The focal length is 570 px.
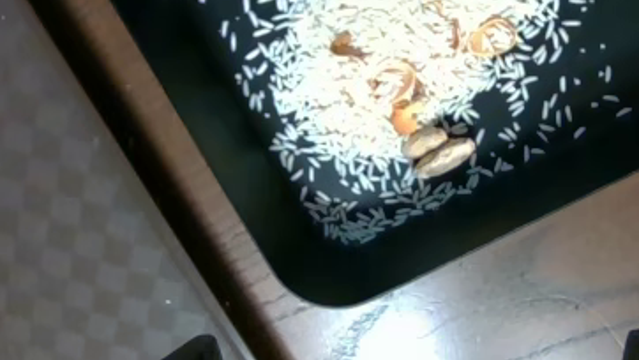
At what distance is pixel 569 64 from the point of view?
0.703 ft

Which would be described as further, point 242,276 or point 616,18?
point 242,276

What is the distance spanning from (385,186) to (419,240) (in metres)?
0.027

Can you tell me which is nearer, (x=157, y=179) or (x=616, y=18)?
(x=616, y=18)

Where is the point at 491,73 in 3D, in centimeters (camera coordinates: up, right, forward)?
(4.2, 6.8, 21.9)

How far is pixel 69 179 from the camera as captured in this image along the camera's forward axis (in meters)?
0.261

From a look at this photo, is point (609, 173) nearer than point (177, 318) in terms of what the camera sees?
Yes

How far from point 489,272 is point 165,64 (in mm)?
155

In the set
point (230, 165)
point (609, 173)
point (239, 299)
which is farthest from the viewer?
point (239, 299)

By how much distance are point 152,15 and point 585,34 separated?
163 millimetres

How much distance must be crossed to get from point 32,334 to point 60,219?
2.31 inches

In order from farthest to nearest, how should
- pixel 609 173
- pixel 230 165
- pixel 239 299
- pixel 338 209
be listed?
pixel 239 299
pixel 338 209
pixel 230 165
pixel 609 173

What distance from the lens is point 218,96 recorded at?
0.759 ft

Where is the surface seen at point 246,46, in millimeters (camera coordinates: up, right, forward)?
(53, -28, 235)

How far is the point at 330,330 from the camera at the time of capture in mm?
264

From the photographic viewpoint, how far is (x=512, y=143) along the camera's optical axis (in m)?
0.226

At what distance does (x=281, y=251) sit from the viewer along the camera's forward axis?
221 mm

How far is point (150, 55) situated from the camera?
20.4cm

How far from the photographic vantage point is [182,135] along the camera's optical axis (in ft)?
0.826

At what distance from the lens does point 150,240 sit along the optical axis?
262mm

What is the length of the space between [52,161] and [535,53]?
205 mm

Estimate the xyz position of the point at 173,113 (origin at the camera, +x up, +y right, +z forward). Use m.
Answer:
(0.028, -0.059, 0.250)

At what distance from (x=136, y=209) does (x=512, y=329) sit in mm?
173
